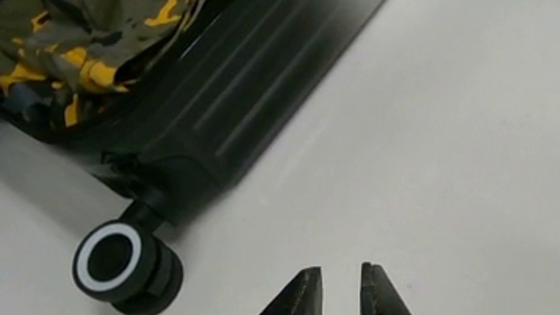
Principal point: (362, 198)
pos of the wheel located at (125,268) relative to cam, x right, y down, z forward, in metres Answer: -0.147, 0.043, 0.382
